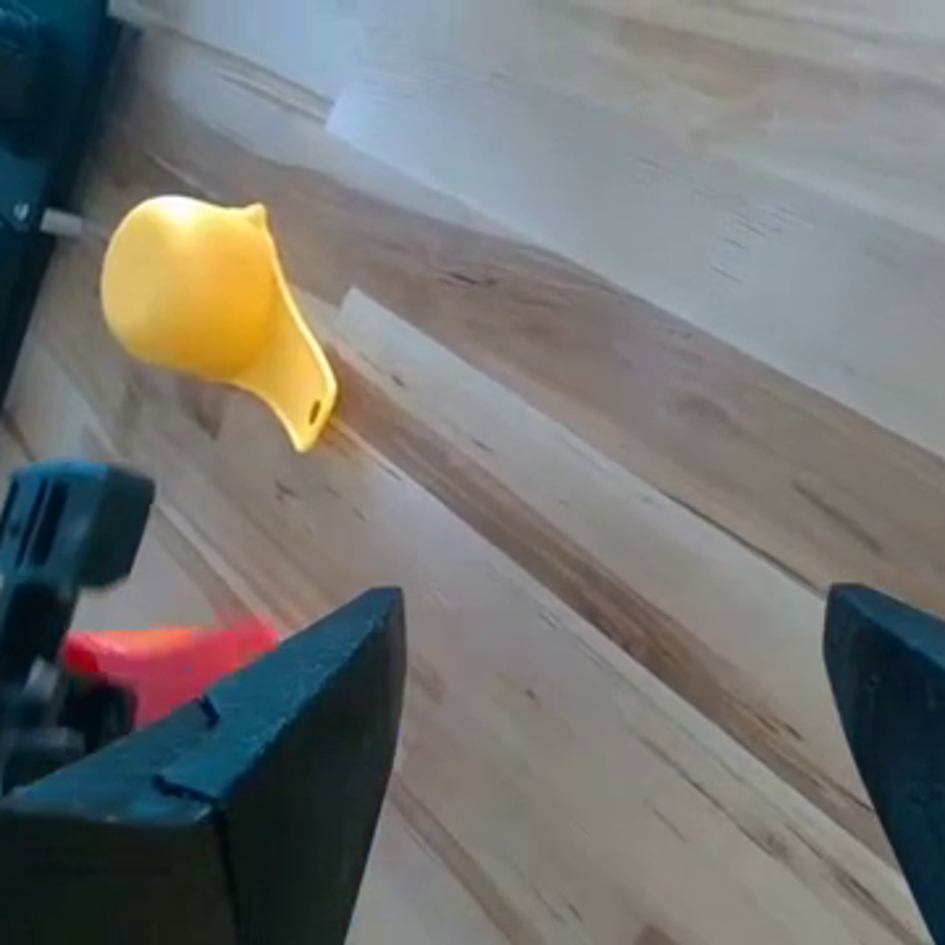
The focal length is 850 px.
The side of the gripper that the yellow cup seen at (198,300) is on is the left.
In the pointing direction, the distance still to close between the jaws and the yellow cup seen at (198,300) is 22.2 cm.
